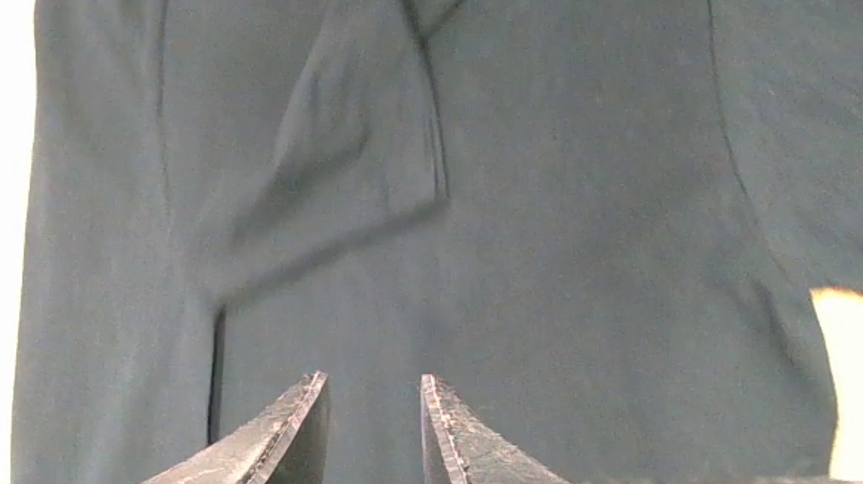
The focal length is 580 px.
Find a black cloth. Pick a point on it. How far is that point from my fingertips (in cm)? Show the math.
Where the fingertips would meet: at (373, 386), depth ≈ 14.9 cm
Black cloth: at (562, 187), depth ≈ 23.4 cm
Ahead = object depth − fingertip depth = 23.4 − 14.9 = 8.5 cm
Right of the fingertips ≈ 7.3 cm
Down from the fingertips ≈ -7.1 cm
Distance = √(ahead² + right² + down²) = √(8.5² + 7.3² + (-7.1)²) = 13.3 cm
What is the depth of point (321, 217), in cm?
26.3
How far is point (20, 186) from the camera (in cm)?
31.3
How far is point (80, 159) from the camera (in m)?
0.304
